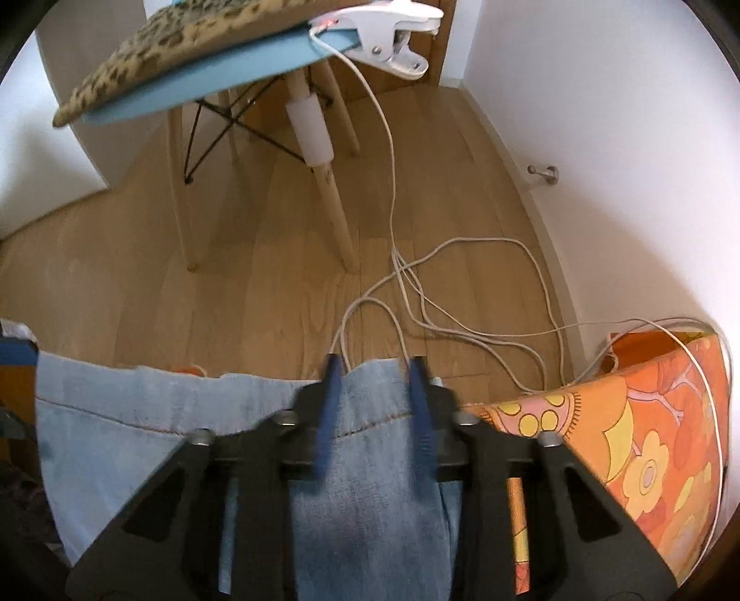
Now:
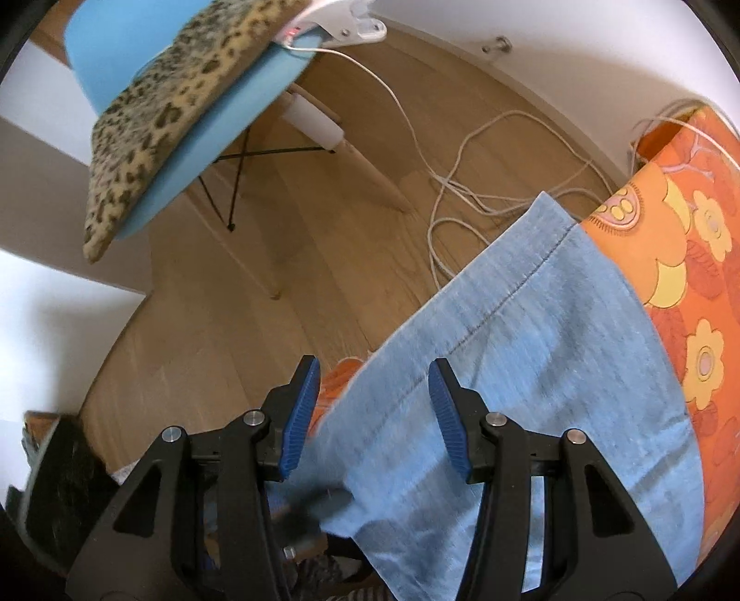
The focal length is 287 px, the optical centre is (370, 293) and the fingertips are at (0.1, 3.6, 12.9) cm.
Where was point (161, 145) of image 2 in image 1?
[149, 61]
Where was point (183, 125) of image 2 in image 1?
[176, 54]
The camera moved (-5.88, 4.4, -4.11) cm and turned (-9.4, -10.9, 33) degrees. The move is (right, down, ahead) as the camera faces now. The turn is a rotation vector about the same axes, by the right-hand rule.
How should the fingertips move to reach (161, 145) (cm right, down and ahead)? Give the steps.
Match in image 1: (149, 61)
Lens distortion: too large to triangulate
Depth by eye ≈ 18.2 cm
Right of the camera ≈ -19.0 cm
Down from the camera ≈ -13.5 cm
From the fingertips = (right, down, depth) − fingertips = (-19.0, -13.5, 18.2) − (0.1, 3.6, 12.9) = (-19.1, -17.1, 5.3) cm
Would closing now pinch that exact spot? no
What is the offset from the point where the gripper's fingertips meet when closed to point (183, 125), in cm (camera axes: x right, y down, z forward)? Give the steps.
Match in image 1: (176, 54)
Lens distortion: too large to triangulate
Depth by eye ≈ 18.1 cm
Right of the camera ≈ -16.7 cm
Down from the camera ≈ -15.0 cm
From the fingertips = (right, down, depth) − fingertips = (-16.7, -15.0, 18.1) − (0.1, 3.6, 12.9) = (-16.8, -18.6, 5.2) cm
Would closing now pinch that exact spot? no
